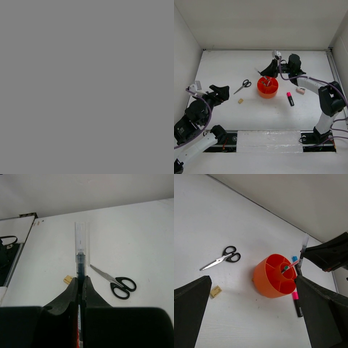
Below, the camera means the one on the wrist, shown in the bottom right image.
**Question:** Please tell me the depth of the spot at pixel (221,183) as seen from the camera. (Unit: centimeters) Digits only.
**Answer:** 64.0

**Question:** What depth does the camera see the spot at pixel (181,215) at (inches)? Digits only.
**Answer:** 18.2

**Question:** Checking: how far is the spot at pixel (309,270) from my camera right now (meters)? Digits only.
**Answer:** 0.774

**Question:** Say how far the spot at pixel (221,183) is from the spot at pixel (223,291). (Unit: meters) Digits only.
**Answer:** 0.492

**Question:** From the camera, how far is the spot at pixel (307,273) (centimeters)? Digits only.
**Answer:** 74.7

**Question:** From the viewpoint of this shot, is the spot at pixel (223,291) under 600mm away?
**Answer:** yes

